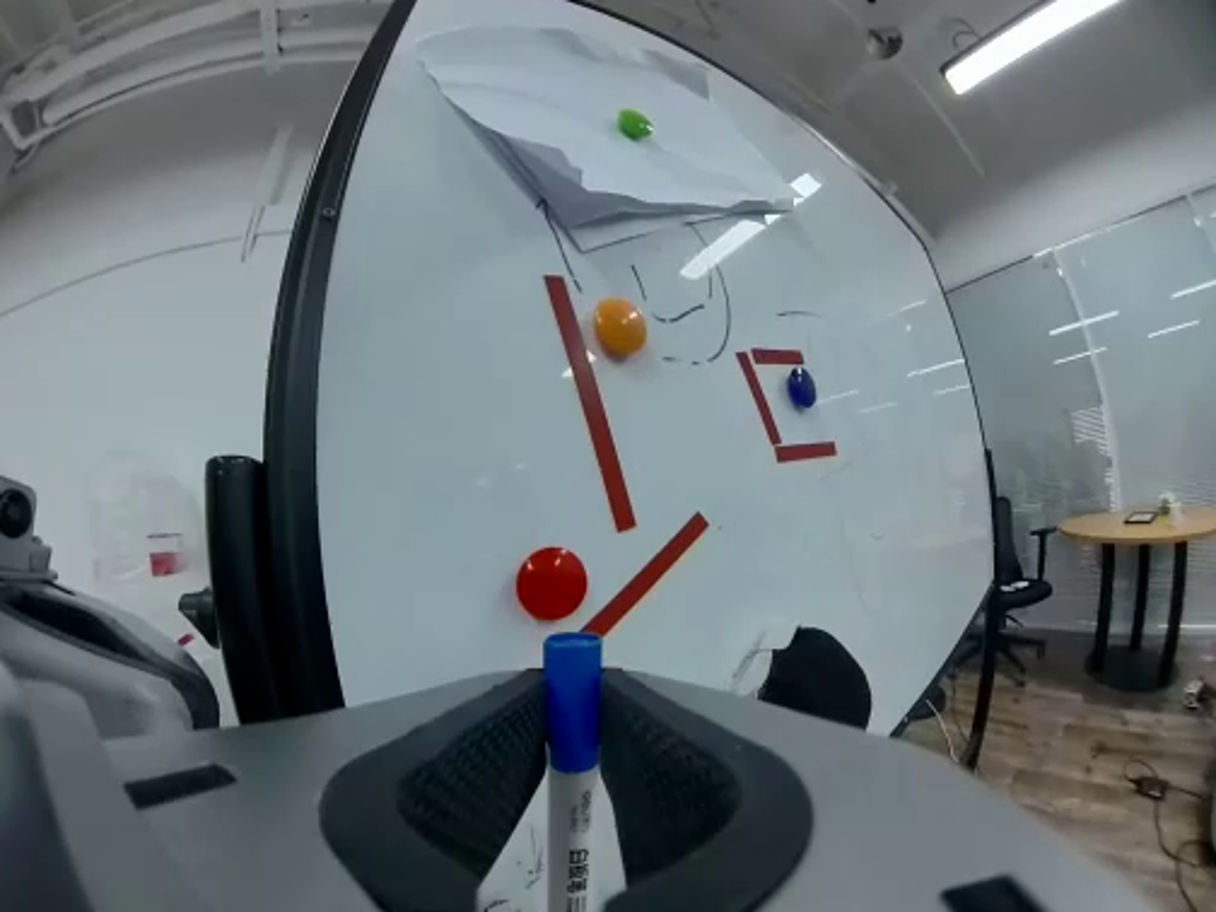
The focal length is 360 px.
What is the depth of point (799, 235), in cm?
28.7
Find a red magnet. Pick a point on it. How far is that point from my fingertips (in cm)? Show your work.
Where the fingertips would meet: at (550, 660), depth ≈ 10.7 cm
Red magnet: at (548, 582), depth ≈ 14.4 cm
Ahead = object depth - fingertip depth = 14.4 - 10.7 = 3.7 cm
Right of the fingertips ≈ -0.3 cm
Down from the fingertips ≈ -1.5 cm
Distance = √(ahead² + right² + down²) = √(3.7² + (-0.3)² + (-1.5)²) = 4.0 cm
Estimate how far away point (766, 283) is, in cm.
24.3
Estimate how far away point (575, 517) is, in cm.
16.0
